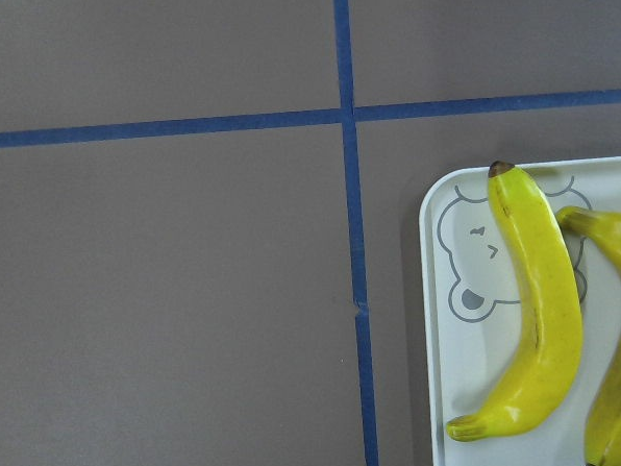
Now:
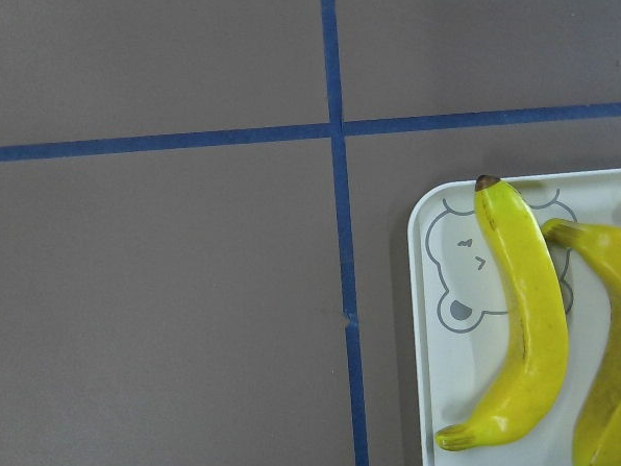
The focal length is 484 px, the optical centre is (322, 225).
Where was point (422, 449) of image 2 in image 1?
[432, 440]
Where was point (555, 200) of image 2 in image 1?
[570, 187]
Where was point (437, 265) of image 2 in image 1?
[448, 253]
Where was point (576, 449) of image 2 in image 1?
[589, 441]
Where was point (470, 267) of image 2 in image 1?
[482, 255]
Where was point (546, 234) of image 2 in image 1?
[560, 221]
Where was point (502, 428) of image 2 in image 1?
[514, 419]
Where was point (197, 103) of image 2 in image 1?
[206, 88]
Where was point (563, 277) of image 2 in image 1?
[577, 266]
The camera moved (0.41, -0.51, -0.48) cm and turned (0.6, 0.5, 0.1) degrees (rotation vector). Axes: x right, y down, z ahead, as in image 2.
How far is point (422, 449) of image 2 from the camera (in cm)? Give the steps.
Same point in image 1: (432, 440)
Lens distortion: small
With the camera's turn undone = (432, 440) rotated by (-0.6, -0.5, -0.1) degrees = (428, 445)
Shift in x = 428 - 422 = 6 px, too small to triangulate
Depth ≈ 35.2 cm
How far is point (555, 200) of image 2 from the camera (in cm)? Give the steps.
Same point in image 1: (570, 187)
Lens distortion: small
With the camera's turn undone = (570, 187) rotated by (-0.6, -0.5, -0.1) degrees = (564, 192)
Shift in x = 564 - 555 = 9 px, too small to triangulate
Depth ≈ 35.2 cm
